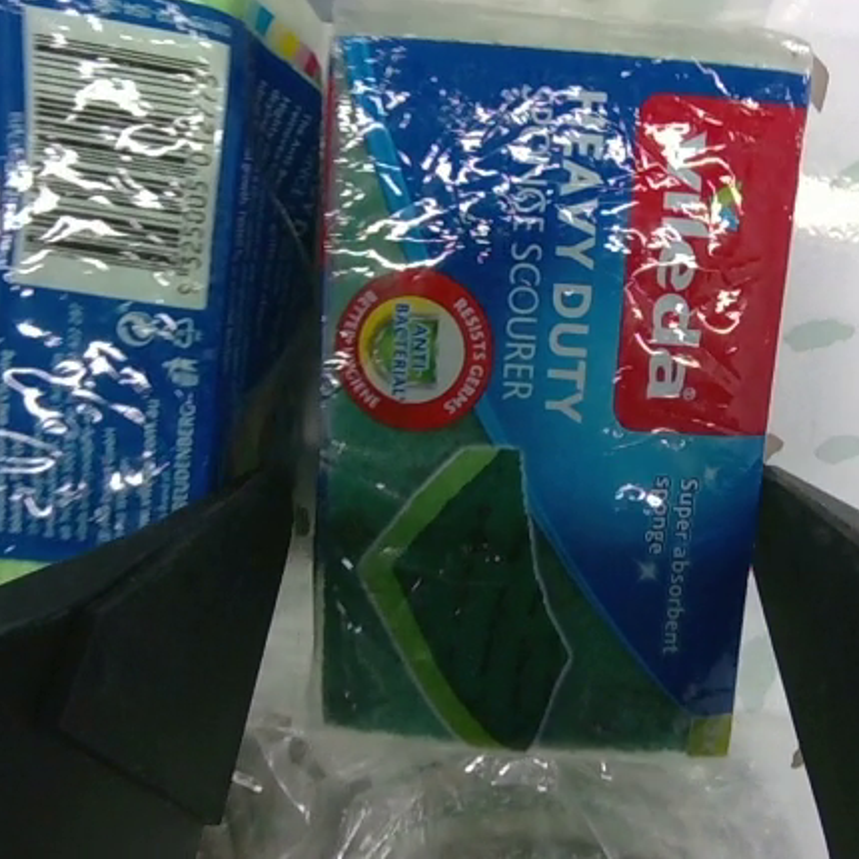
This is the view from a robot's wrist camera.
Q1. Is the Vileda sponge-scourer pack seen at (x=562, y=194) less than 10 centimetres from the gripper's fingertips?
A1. yes

